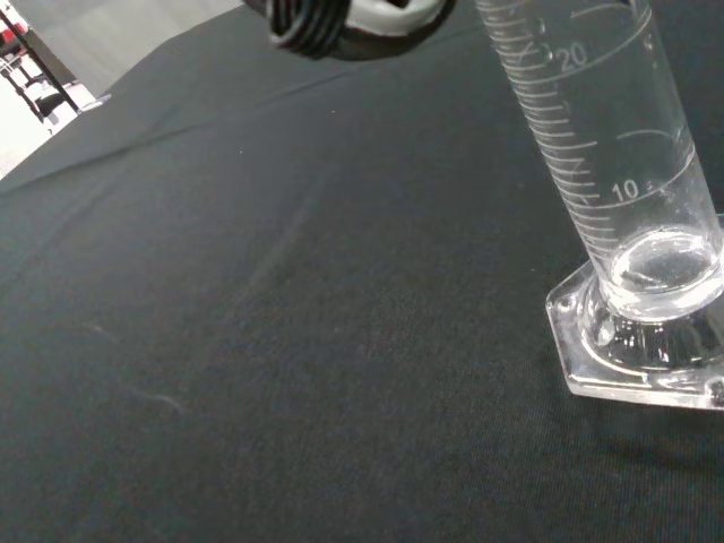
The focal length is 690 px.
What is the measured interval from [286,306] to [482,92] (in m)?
0.14

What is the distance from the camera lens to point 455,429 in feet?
0.59

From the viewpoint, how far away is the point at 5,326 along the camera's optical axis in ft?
1.27

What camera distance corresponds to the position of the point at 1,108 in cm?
298.6

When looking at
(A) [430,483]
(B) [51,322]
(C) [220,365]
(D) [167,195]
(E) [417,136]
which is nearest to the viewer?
(A) [430,483]

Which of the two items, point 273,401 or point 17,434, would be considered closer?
point 273,401

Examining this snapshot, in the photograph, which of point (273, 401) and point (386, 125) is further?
point (386, 125)

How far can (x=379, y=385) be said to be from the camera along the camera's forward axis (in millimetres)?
206

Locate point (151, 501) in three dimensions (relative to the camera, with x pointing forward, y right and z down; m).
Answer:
(0.216, -0.066, 0.071)

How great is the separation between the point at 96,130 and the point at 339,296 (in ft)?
1.65

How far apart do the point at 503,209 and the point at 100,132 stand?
1.683 ft

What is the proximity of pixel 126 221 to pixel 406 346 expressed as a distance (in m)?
0.27

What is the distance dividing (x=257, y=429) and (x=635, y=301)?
12.0cm

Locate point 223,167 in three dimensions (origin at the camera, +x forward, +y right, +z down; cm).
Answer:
(41.8, -8.6, -6.3)

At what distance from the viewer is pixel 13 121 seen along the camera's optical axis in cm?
299.9

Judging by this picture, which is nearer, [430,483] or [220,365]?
[430,483]

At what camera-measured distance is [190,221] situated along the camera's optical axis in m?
0.38

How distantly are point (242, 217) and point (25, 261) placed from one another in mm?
197

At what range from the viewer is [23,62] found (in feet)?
10.25

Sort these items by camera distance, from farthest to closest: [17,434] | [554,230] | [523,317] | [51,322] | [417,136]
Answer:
[51,322] → [417,136] → [17,434] → [554,230] → [523,317]

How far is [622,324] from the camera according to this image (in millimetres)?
164

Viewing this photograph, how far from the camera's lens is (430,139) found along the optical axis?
12.41 inches

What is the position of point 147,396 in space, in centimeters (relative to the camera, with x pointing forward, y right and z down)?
(26.3, -8.2, 4.7)
